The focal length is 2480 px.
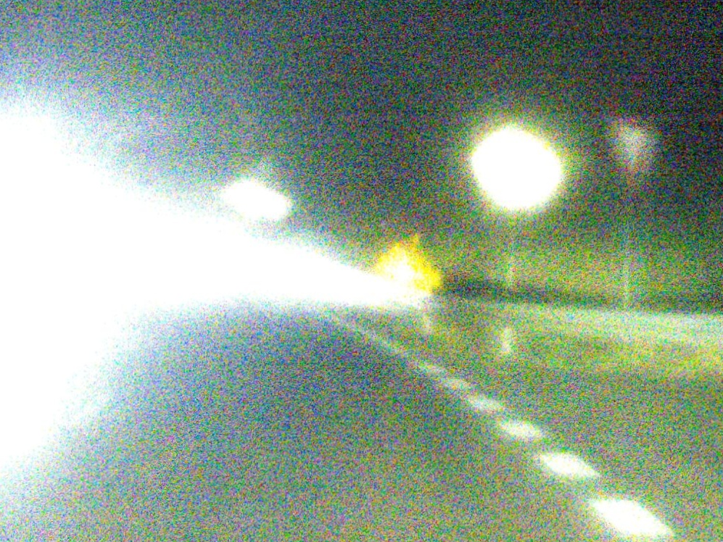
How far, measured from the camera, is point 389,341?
3652 centimetres

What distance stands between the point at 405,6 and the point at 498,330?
4.96m

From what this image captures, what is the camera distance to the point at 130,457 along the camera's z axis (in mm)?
17006

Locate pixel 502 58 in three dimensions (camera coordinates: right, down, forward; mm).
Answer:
(2080, -3123, 36651)

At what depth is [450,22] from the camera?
120ft

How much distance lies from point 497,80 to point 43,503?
23273mm

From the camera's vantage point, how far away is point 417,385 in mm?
36877

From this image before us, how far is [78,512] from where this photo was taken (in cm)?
1335

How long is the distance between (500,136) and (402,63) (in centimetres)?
179

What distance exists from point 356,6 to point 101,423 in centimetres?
1761

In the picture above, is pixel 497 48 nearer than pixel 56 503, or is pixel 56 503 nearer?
pixel 56 503

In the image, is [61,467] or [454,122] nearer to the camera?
[61,467]

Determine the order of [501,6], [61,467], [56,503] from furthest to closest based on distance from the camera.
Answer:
[501,6], [61,467], [56,503]

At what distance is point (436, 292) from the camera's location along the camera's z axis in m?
37.2

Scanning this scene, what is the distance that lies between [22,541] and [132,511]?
161cm

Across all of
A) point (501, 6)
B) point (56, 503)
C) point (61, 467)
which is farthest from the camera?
point (501, 6)

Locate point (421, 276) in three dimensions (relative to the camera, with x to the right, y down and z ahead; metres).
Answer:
(0.90, 0.08, 37.41)

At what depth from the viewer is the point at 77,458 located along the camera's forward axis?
54.5ft

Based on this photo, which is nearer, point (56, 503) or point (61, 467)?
point (56, 503)

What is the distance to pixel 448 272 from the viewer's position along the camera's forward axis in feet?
121

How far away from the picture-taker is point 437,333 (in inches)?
1451

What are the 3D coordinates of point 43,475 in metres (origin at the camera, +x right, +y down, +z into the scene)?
(-1.96, 1.26, 15.37)

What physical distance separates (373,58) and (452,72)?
1.18 metres
